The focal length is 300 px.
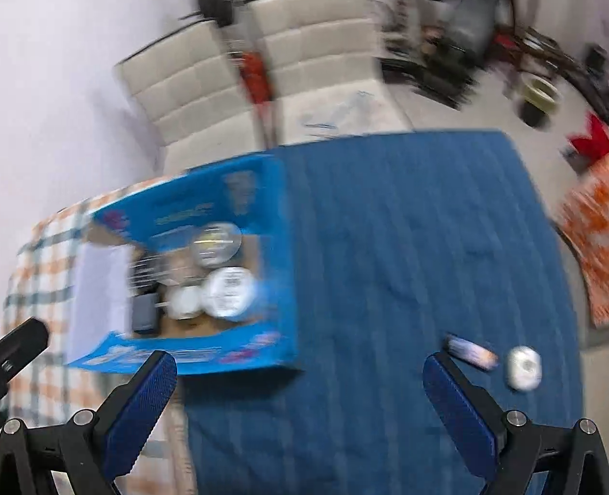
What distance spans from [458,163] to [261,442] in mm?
507

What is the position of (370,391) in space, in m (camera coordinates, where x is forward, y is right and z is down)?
(0.322, 0.081, 0.173)

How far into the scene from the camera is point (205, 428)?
33.3cm

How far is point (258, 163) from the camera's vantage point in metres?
0.354

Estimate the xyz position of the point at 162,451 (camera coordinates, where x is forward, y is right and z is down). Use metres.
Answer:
(0.324, -0.211, 0.298)

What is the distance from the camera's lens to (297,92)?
1004 millimetres

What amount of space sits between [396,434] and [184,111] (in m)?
1.146

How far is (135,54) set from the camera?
737 millimetres

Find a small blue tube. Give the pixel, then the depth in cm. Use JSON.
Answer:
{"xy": [470, 352], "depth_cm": 30.9}

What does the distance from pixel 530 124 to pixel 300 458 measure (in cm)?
194.9

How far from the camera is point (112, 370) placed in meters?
0.279

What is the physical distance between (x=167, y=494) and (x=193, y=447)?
4.35 inches

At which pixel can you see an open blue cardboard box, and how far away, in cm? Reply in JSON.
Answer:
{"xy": [287, 279], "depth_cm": 28.5}

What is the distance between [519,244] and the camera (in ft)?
1.166

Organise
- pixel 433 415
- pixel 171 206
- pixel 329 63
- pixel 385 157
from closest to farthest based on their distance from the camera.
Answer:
pixel 433 415 → pixel 171 206 → pixel 385 157 → pixel 329 63

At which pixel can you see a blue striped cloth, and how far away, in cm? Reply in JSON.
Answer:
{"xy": [396, 254], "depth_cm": 38.6}

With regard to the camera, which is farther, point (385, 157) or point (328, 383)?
point (385, 157)

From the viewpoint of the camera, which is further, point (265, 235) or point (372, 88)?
point (372, 88)

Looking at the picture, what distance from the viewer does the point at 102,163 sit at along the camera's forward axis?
34.69 inches

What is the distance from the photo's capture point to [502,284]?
0.339 meters
